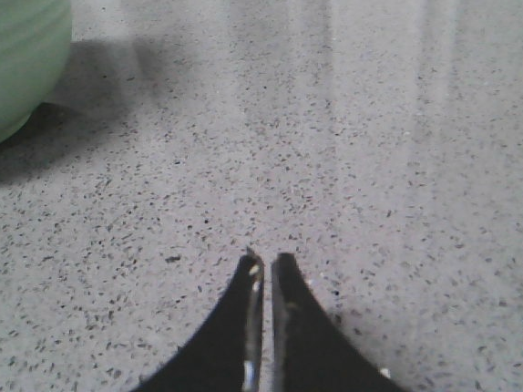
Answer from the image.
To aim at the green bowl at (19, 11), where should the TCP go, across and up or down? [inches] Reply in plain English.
It needs 4.5 in to the left and 2.5 in up.
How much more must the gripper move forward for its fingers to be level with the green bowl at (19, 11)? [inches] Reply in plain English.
5.0 in forward.
